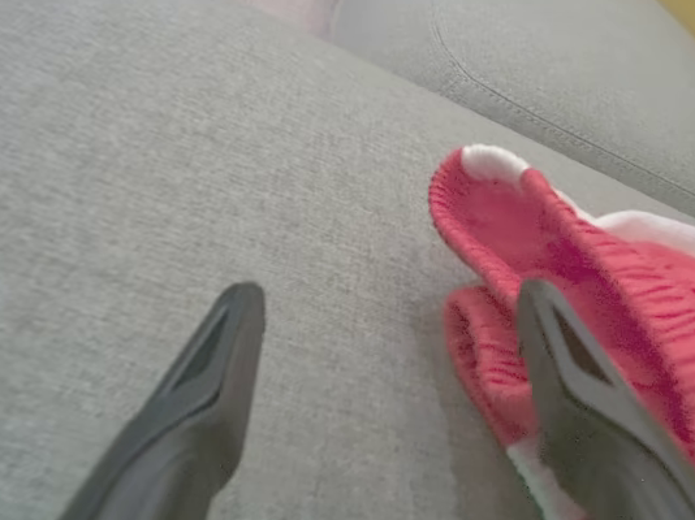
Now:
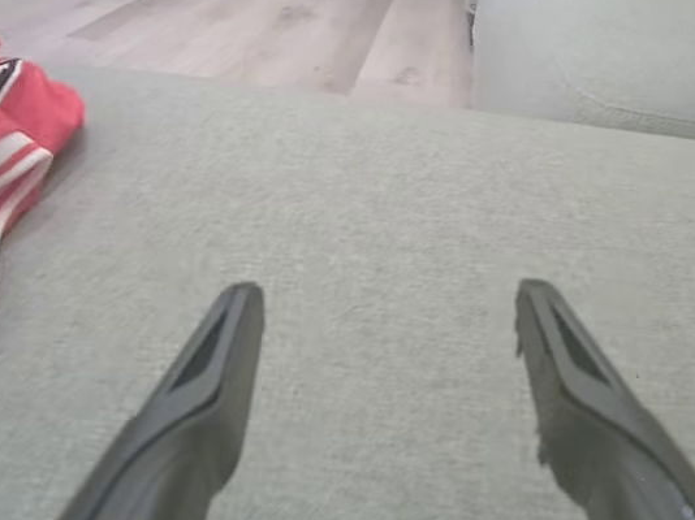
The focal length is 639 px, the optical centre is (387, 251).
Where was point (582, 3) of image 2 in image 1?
out of view
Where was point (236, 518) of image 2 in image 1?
out of view
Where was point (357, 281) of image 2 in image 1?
out of view
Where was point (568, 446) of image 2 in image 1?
on the gripper
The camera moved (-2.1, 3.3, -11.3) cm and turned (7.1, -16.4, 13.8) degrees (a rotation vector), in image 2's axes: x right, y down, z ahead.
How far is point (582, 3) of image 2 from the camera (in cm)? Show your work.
Match in image 1: out of view, so can't triangulate
Estimated depth ≈ 81.0 cm
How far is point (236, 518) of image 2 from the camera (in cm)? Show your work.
Match in image 1: out of view, so can't triangulate
Estimated depth ≈ 15.9 cm
